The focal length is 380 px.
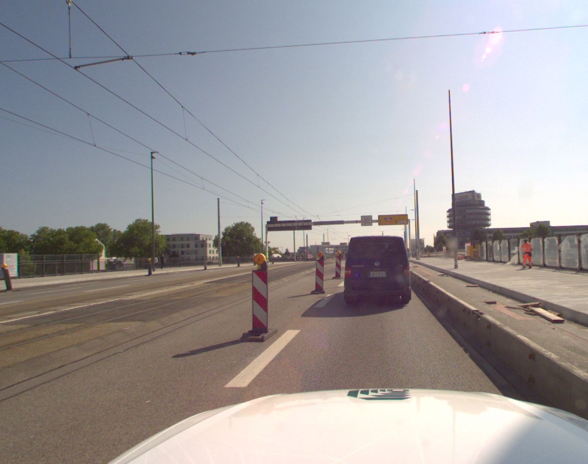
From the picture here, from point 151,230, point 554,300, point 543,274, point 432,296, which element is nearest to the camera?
point 554,300

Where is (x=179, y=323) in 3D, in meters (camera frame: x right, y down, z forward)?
(-2.32, 1.93, 8.64)

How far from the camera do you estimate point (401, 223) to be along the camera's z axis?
234 ft

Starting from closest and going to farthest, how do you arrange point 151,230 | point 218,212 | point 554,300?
point 554,300 → point 151,230 → point 218,212

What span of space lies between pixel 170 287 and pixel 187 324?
8201mm

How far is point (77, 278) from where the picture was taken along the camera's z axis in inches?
1346

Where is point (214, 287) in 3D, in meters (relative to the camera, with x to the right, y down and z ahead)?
(-2.88, 2.13, 15.56)

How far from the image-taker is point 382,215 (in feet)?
238

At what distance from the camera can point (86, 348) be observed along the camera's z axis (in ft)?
21.1

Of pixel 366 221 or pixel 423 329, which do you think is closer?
pixel 423 329

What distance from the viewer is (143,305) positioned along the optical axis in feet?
36.0

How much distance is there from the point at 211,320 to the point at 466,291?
859cm

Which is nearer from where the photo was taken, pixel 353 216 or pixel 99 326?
pixel 99 326

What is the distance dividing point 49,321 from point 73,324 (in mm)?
1011

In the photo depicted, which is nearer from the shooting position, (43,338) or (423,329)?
(423,329)

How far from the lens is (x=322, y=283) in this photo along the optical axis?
1707 cm

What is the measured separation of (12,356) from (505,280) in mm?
14301

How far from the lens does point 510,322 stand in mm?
6970

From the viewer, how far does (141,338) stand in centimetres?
731

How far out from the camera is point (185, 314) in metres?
9.29

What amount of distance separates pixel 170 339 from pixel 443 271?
68.7ft

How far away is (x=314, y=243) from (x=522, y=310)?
7.45 m

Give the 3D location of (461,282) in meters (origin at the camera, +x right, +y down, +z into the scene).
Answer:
(8.11, 2.38, 16.98)
